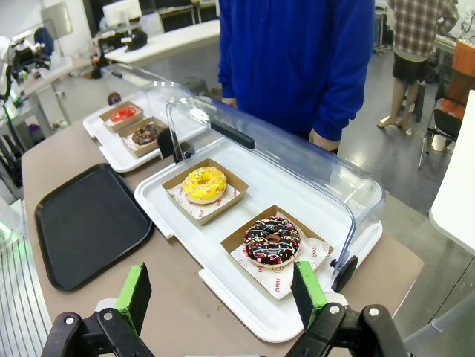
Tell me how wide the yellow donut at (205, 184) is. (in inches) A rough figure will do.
That'd be about 3 inches.
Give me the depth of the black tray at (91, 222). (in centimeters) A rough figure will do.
Roughly 55 centimeters from the viewpoint.
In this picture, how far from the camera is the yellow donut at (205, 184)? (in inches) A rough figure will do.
Roughly 22 inches.
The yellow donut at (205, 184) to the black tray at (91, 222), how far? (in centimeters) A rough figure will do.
Roughly 28 centimeters.
